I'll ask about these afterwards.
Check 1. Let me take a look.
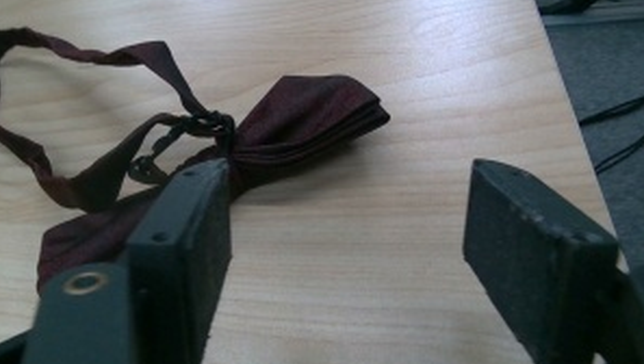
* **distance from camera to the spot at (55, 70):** 10 inches
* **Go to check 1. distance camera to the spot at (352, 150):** 7 inches
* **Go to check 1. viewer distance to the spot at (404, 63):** 8 inches
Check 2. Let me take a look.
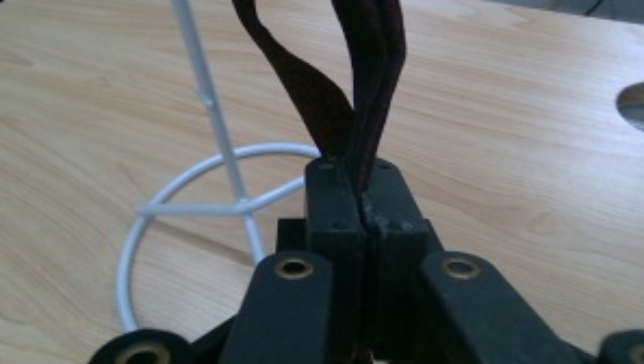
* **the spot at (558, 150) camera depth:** 10 inches
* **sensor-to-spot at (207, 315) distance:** 8 inches
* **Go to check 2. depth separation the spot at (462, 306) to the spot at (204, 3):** 13 inches
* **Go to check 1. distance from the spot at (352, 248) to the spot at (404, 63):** 4 inches
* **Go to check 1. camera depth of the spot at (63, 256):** 6 inches
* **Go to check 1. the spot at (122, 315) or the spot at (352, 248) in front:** the spot at (122, 315)
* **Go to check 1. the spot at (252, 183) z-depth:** 7 inches
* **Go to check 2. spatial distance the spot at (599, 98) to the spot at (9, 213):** 13 inches
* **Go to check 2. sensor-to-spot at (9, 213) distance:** 10 inches
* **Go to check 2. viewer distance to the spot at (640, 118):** 11 inches
